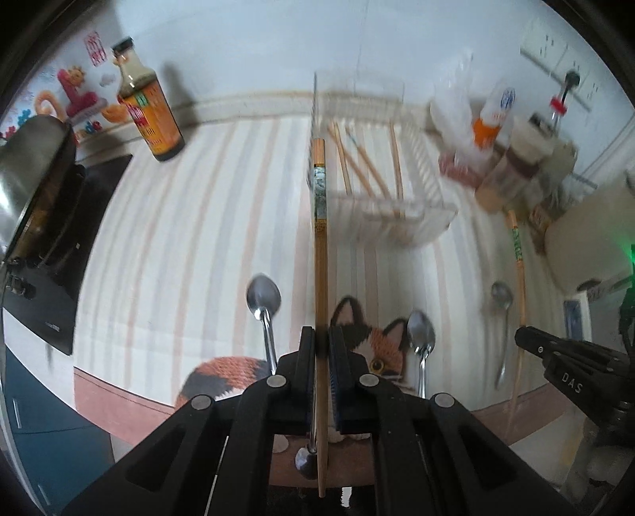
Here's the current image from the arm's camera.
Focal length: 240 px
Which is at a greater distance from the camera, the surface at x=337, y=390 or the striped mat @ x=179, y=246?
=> striped mat @ x=179, y=246
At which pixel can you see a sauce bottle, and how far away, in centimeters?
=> x=149, y=107, 23.4 cm
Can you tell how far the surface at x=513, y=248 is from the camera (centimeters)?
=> 30.9
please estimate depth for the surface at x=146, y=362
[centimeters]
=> 23.2
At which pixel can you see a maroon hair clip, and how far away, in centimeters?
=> not in this picture
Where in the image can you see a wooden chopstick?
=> x=320, y=246
